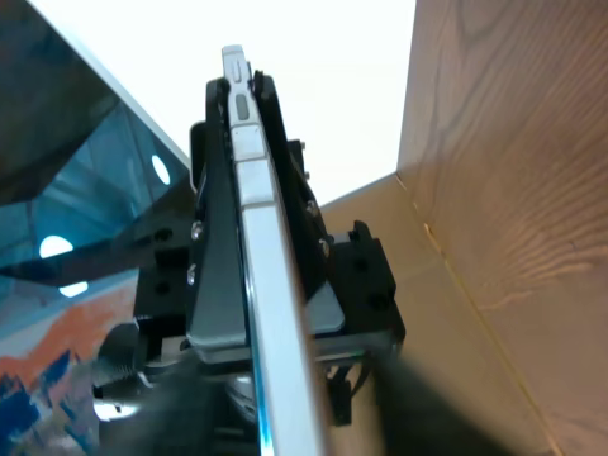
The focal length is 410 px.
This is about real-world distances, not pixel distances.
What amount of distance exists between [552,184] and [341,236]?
1.060ft

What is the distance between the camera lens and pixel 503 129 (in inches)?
17.88

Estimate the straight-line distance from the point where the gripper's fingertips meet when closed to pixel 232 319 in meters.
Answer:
0.04

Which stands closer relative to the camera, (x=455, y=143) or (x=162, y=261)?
(x=162, y=261)

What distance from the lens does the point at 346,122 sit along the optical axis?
695 mm

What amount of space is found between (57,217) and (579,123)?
1.00 meters

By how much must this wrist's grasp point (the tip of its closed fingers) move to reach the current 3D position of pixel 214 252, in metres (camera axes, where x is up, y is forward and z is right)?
(0.027, 0.023, -0.018)

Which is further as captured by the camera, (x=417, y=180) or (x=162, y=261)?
(x=417, y=180)

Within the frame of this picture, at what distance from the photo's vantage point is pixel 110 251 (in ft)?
2.88

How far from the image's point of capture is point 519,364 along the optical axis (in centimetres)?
75.3

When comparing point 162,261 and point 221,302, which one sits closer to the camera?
point 221,302

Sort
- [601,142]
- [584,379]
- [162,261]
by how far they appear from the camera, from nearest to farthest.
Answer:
1. [162,261]
2. [601,142]
3. [584,379]

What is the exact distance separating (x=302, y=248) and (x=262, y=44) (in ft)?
1.36

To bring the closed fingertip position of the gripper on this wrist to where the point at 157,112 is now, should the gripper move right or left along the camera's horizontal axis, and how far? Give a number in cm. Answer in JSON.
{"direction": "left", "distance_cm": 17.8}

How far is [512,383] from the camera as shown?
2.657 feet

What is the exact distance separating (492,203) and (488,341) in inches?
15.37

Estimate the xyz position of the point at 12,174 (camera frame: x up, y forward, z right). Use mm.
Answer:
(141, 1007, -762)

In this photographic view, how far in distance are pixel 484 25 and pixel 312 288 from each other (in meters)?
0.39

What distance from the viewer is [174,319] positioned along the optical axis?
163 mm

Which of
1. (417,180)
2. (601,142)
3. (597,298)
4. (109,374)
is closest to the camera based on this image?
(109,374)

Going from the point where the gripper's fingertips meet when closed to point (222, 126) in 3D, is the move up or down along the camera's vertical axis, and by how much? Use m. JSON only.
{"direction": "up", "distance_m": 0.062}

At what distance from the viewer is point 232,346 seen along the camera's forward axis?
0.431 ft

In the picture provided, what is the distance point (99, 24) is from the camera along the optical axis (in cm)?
37.0

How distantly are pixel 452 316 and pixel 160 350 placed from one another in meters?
0.80

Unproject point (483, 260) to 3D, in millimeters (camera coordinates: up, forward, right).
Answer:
(-52, 694, 291)

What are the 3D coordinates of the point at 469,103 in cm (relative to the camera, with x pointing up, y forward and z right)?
(14.7, 49.8, 19.3)

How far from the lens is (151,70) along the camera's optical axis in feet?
1.45
